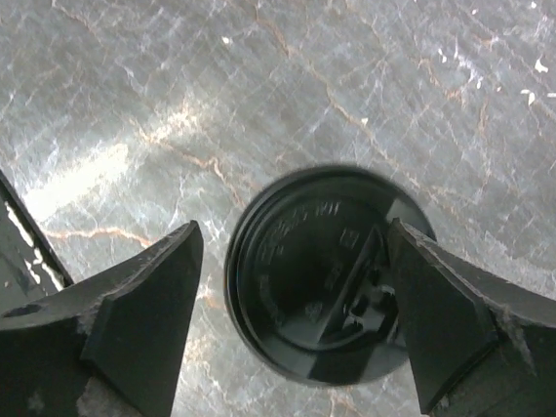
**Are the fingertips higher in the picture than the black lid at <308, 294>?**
yes

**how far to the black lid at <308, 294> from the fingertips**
2.6 cm

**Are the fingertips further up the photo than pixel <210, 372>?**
yes

